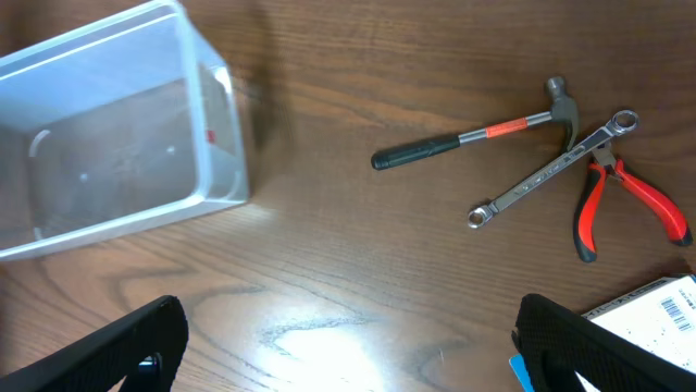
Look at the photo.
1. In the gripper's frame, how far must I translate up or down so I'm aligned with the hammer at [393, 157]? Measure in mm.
36 down
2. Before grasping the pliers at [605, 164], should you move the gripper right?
Yes
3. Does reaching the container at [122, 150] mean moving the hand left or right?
left
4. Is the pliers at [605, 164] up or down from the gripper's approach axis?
down
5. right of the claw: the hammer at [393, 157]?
Yes
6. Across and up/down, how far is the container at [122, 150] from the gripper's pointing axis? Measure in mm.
261 to the left, 52 down
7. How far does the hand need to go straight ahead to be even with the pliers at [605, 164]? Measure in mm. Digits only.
204
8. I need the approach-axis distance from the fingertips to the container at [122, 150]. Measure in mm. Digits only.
318
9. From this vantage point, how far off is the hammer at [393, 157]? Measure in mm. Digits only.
335
